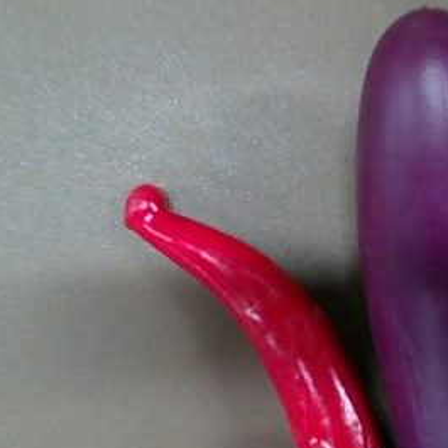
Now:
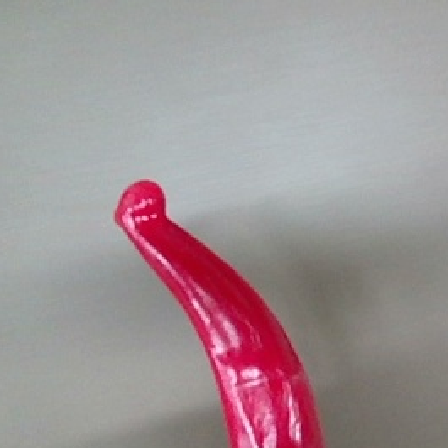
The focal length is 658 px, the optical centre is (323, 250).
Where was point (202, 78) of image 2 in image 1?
out of view
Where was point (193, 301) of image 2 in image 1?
moved
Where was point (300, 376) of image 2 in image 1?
moved
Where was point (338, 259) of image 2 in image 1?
out of view
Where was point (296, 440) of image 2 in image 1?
moved
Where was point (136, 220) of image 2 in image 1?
moved
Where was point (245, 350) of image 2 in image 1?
moved
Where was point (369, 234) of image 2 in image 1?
out of view
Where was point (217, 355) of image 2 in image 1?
moved
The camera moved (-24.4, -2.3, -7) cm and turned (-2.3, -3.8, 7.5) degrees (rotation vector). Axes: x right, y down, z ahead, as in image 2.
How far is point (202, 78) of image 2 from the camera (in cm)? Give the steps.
Match in image 1: out of view, so can't triangulate
Depth by eye ≈ 22.4 cm
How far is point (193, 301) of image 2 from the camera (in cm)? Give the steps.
Match in image 1: it moved, so can't triangulate
Depth by eye ≈ 14.7 cm
